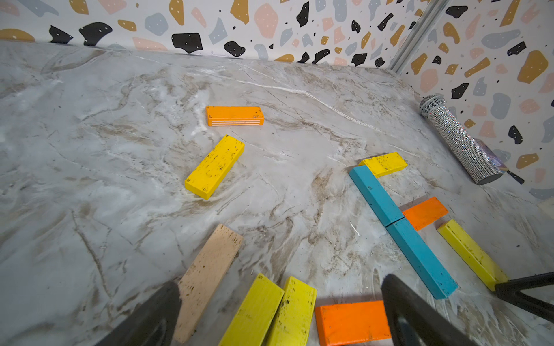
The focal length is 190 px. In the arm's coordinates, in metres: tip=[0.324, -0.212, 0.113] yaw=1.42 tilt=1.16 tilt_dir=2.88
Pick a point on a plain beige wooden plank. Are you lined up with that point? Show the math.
Plain beige wooden plank: pixel (200, 280)
Going straight down, the gripper lands at: (246, 313)
Error right in the picture ≈ -0.042 m
Error up in the picture ≈ 0.021 m
Picture right, in the arm's axes = (cos(yaw), sin(yaw)) = (cos(1.42), sin(1.42)) = (0.150, 0.989)
Picture up, in the arm's axes = (-sin(yaw), cos(yaw)) = (-0.989, 0.150)
Move = error right × picture right + error up × picture up = -0.042 × (0.150, 0.989) + 0.021 × (-0.989, 0.150) = (-0.027, -0.038) m
Goal = tip + move = (0.324, -0.212) + (-0.027, -0.038) = (0.297, -0.250) m
Length of the move = √((-0.027)² + (-0.038)²) = 0.047 m
Lined up (within 0.02 m)? 0.047 ≥ 0.02, so no
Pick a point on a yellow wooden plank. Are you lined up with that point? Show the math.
Yellow wooden plank: pixel (251, 322)
Going straight down, the gripper lands at: (246, 313)
Error right in the picture ≈ 0.004 m
Error up in the picture ≈ -0.006 m
Picture right, in the arm's axes = (cos(yaw), sin(yaw)) = (cos(1.42), sin(1.42)) = (0.150, 0.989)
Picture up, in the arm's axes = (-sin(yaw), cos(yaw)) = (-0.989, 0.150)
Move = error right × picture right + error up × picture up = 0.004 × (0.150, 0.989) + (-0.006) × (-0.989, 0.150) = (0.007, 0.003) m
Goal = tip + move = (0.324, -0.212) + (0.007, 0.003) = (0.331, -0.209) m
Length of the move = √(0.007² + 0.003²) = 0.008 m
Lined up (within 0.02 m)? 0.008 < 0.02, so yes
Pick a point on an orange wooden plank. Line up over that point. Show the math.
Orange wooden plank: pixel (430, 210)
Going straight down, the gripper lands at: (246, 313)
Error right in the picture ≈ 0.261 m
Error up in the picture ≈ 0.127 m
Picture right, in the arm's axes = (cos(yaw), sin(yaw)) = (cos(1.42), sin(1.42)) = (0.150, 0.989)
Picture up, in the arm's axes = (-sin(yaw), cos(yaw)) = (-0.989, 0.150)
Move = error right × picture right + error up × picture up = 0.261 × (0.150, 0.989) + 0.127 × (-0.989, 0.150) = (-0.086, 0.277) m
Goal = tip + move = (0.324, -0.212) + (-0.086, 0.277) = (0.238, 0.065) m
Length of the move = √((-0.086)² + 0.277²) = 0.290 m
Lined up before the move (within 0.02 m)? 0.290 ≥ 0.02, so no
